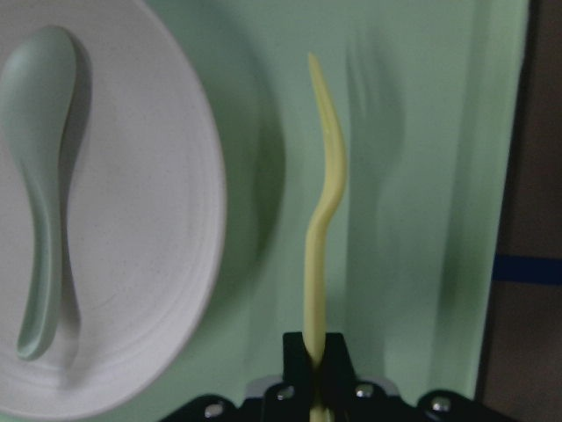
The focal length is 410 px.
Prompt: Can you tell me which is farther away, the point at column 35, row 370 or the point at column 406, row 338?
Response: the point at column 35, row 370

Prompt: depth from camera for the point at column 185, row 279
Response: ~0.171 m

Prompt: Give me the depth of the point at column 147, row 161.
Response: ~0.177 m

